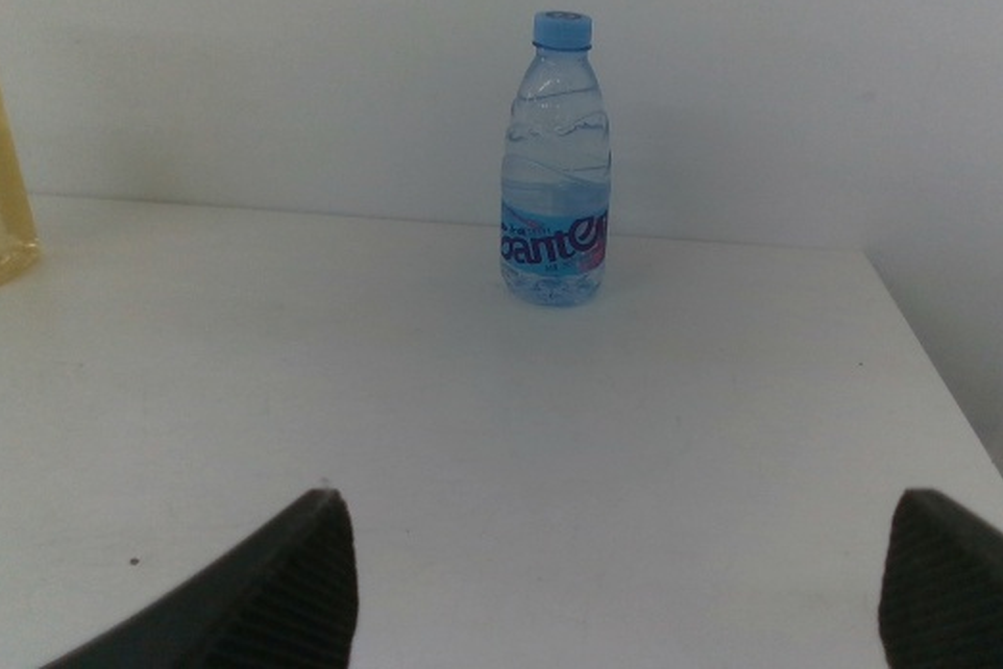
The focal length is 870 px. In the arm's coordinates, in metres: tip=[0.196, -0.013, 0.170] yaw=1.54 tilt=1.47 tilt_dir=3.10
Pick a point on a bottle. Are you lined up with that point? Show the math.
Bottle: pixel (556, 160)
Spot straight below the gripper: below the picture
Offset right in the picture ≈ -0.014 m
Offset up in the picture ≈ 0.393 m
Picture right, in the arm's axes = (cos(yaw), sin(yaw)) = (cos(1.54), sin(1.54)) = (0.031, 1.000)
Picture up, in the arm's axes = (-sin(yaw), cos(yaw)) = (-1.000, 0.031)
Move = offset right × picture right + offset up × picture up = -0.014 × (0.031, 1.000) + 0.393 × (-1.000, 0.031) = (-0.393, -0.002) m
Target = tip + move = (0.196, -0.013) + (-0.393, -0.002) = (-0.197, -0.015) m
Length of the move = √((-0.393)² + (-0.002)²) = 0.393 m
Lined up (within 0.02 m)? 0.393 ≥ 0.02, so no
